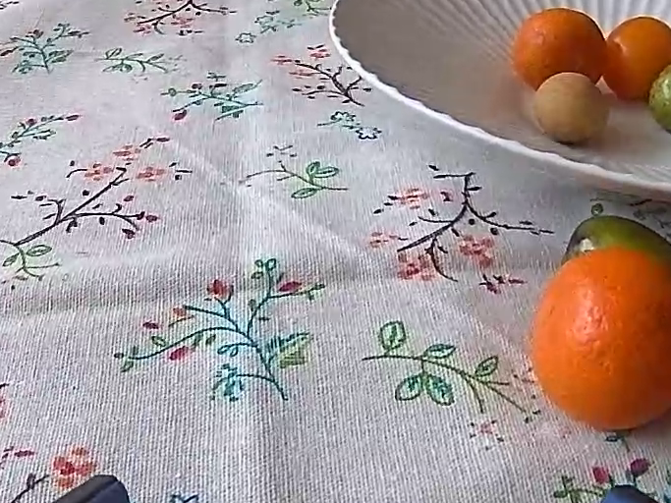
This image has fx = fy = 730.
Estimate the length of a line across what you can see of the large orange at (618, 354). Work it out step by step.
Real size ≈ 4.1 cm
Opposite edges: (576, 257), (647, 422)
Size in the image = sqrt((647 - 576)^2 + (422 - 257)^2) = 180 px
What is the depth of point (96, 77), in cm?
29.8
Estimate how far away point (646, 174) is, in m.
0.23
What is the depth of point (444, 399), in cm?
17.5
